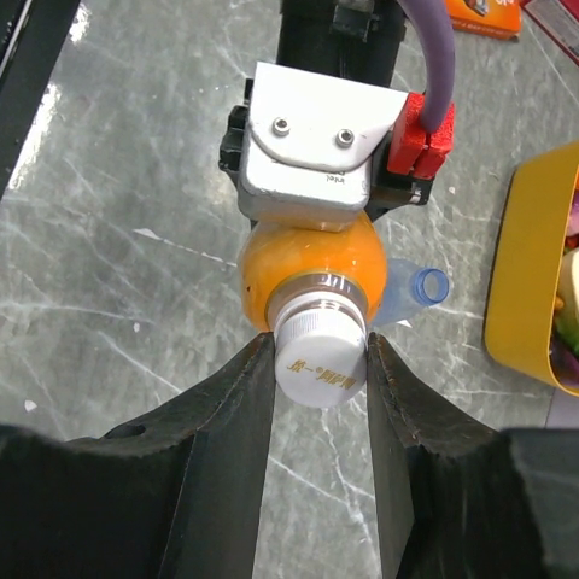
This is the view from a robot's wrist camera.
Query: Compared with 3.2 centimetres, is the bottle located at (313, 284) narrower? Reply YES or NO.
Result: NO.
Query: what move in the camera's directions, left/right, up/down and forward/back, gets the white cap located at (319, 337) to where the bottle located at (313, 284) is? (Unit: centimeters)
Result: Left by 0.3 centimetres, then up by 1.5 centimetres, then forward by 1.7 centimetres.
